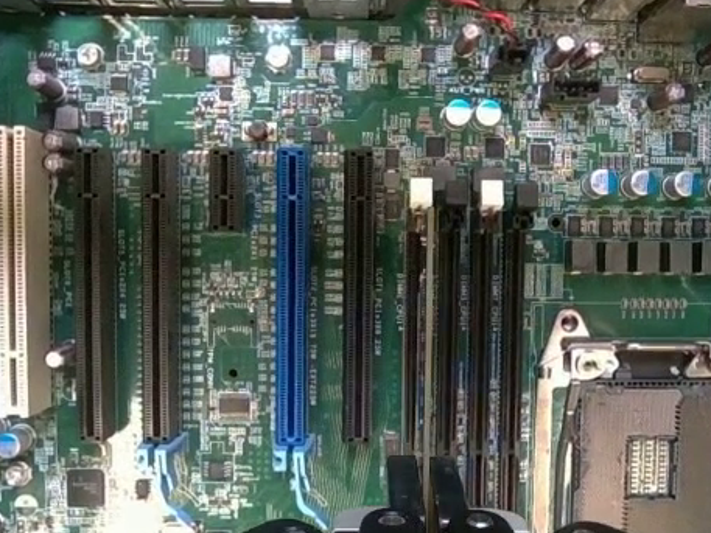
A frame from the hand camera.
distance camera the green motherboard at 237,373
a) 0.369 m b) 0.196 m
b

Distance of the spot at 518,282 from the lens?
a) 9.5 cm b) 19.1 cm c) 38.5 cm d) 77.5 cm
b

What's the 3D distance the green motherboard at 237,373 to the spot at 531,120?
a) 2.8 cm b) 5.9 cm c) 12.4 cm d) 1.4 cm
c

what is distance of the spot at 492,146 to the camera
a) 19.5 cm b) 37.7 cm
a

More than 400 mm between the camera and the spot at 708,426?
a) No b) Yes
a

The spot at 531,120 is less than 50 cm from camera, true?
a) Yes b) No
a

